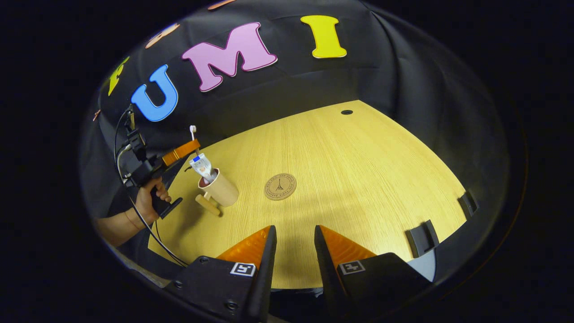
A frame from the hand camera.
Less than 0.044 m between the lens and pixel 334,266? Answer in JSON.
=> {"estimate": false}
Distance from camera to pixel 374,185: does it exceed 0.11 m? Answer in JSON.
=> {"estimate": true}
So how far away from us is pixel 177,228 in this picture? [m] Answer in JSON.
=> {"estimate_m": 0.367}
Is pixel 392,83 more in the foreground than pixel 342,174? Answer in JSON.
=> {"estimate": false}
Which is more close to camera, pixel 305,118 or pixel 315,196? Answer in JSON.
=> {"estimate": "pixel 315,196"}
How far do you reckon pixel 305,118 is from pixel 342,174? [m] Answer in JSON.
=> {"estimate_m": 0.431}
